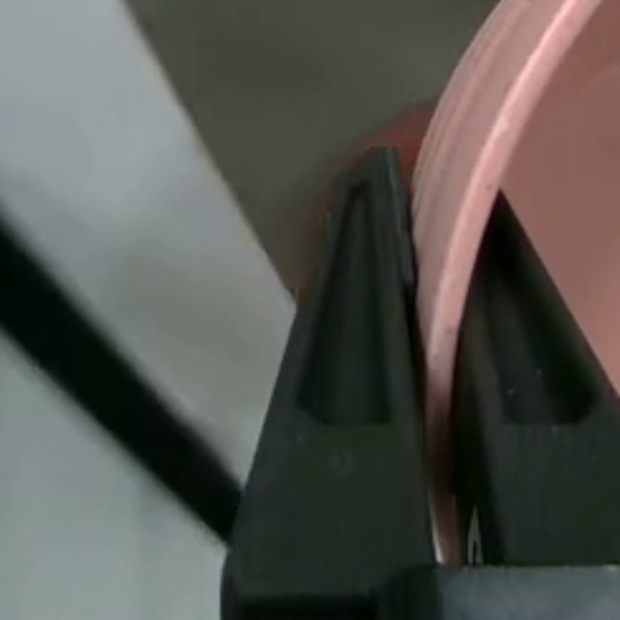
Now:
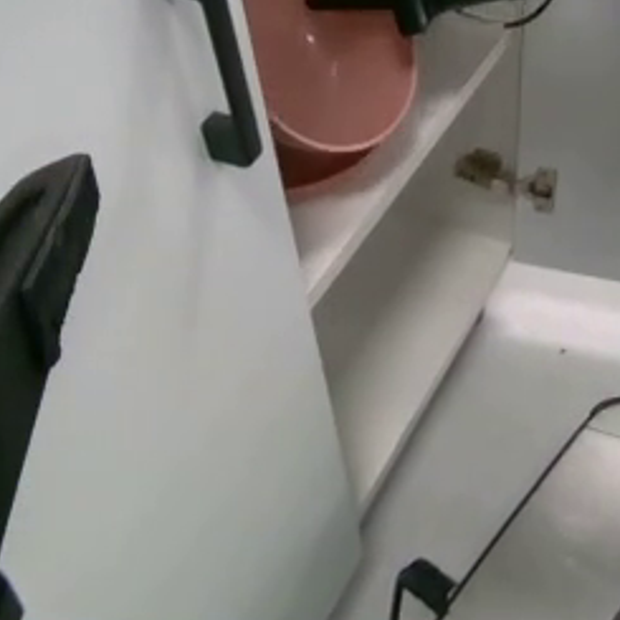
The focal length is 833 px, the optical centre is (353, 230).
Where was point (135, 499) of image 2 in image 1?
out of view
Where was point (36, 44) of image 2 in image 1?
out of view
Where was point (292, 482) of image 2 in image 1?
out of view
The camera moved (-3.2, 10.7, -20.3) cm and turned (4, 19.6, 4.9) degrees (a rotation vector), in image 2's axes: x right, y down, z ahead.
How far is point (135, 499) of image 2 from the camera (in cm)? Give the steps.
In image 1: out of view, so can't triangulate
Depth ≈ 35.0 cm
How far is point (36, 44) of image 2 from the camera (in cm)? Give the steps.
In image 1: out of view, so can't triangulate
Depth ≈ 24.4 cm
